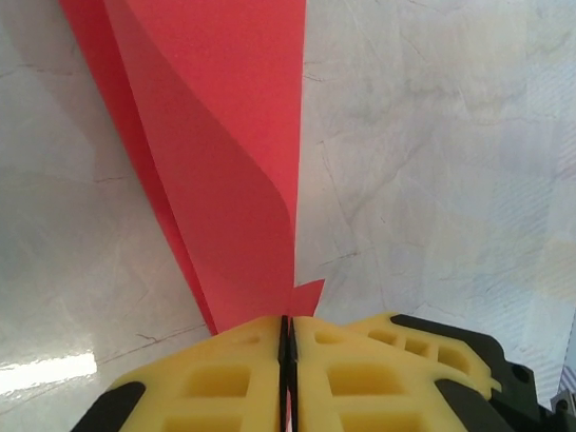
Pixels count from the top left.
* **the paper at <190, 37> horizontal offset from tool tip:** 3 cm left
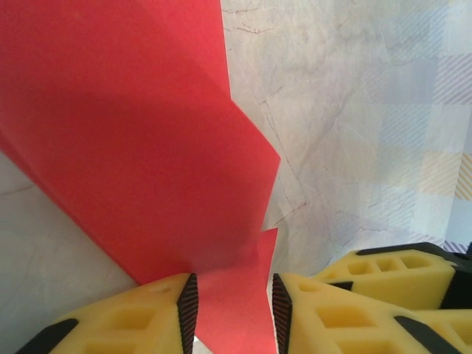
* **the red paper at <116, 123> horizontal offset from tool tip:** 3 cm left
